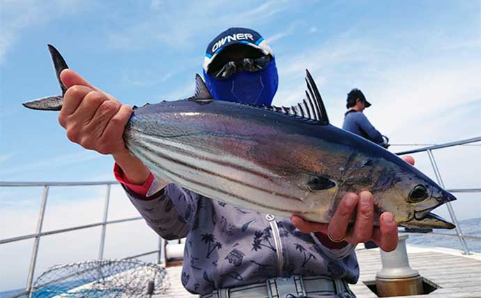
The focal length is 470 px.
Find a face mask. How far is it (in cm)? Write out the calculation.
Position in the image: (246, 86)
Edge pixels: (209, 89), (278, 83)
Span in pixels = √((278 - 209)² + (89 - 83)²) = 69 px
Physical span ≈ 15.5 cm
Distance from the camera = focal length × physical span / span in pixels = 470 × 15.5 / 69 = 105.6 cm
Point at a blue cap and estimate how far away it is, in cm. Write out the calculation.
Position in the image: (233, 40)
Edge pixels: (205, 50), (263, 38)
Span in pixels = √((263 - 205)² + (50 - 38)²) = 59 px
Physical span ≈ 13.1 cm
Distance from the camera = focal length × physical span / span in pixels = 470 × 13.1 / 59 = 104.4 cm
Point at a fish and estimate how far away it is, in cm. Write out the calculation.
Position in the image: (270, 156)
Edge pixels: (23, 104), (455, 198)
Span in pixels = √((455 - 23)² + (198 - 104)²) = 442 px
Physical span ≈ 64.3 cm
Distance from the camera = focal length × physical span / span in pixels = 470 × 64.3 / 442 = 68.4 cm
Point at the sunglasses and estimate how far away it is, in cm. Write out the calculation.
Position in the image: (240, 67)
Edge pixels: (209, 75), (271, 59)
Span in pixels = √((271 - 209)² + (75 - 59)²) = 64 px
Physical span ≈ 14.2 cm
Distance from the camera = focal length × physical span / span in pixels = 470 × 14.2 / 64 = 104.3 cm
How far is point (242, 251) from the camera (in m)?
0.816
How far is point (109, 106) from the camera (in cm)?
69.4
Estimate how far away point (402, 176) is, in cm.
68.1
